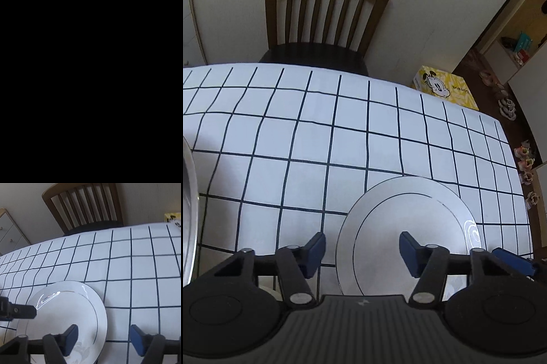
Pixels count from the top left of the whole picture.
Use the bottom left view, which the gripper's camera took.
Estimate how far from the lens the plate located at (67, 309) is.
Roughly 22.7 centimetres.
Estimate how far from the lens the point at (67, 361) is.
Roughly 17.5 centimetres.
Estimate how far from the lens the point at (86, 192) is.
Roughly 83.3 centimetres.
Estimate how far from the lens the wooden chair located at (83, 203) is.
Roughly 91.2 centimetres.
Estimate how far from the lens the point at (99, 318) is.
Roughly 19.9 centimetres.
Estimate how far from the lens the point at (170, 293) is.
Roughly 18.5 centimetres.
